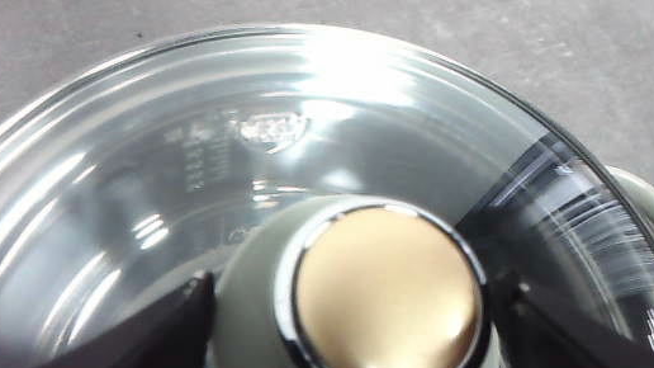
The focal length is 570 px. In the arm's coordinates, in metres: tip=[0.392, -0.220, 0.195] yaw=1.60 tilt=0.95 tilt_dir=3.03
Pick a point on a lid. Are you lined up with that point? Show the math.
Lid: at (127, 182)
Spot straight below the gripper: (355, 289)
Gap right in the picture ≈ -0.069 m
Gap up in the picture ≈ 0.055 m
Picture right, in the arm's axes = (cos(yaw), sin(yaw)) = (cos(1.60), sin(1.60)) = (-0.029, 1.000)
Picture up, in the arm's axes = (-sin(yaw), cos(yaw)) = (-1.000, -0.029)
Move = gap right × picture right + gap up × picture up = -0.069 × (-0.029, 1.000) + 0.055 × (-1.000, -0.029) = (-0.053, -0.071) m
Goal = tip + move = (0.392, -0.220) + (-0.053, -0.071) = (0.339, -0.291) m
Length of the move = √((-0.053)² + (-0.071)²) = 0.089 m
Lined up (within 0.02 m)? 0.089 ≥ 0.02, so no
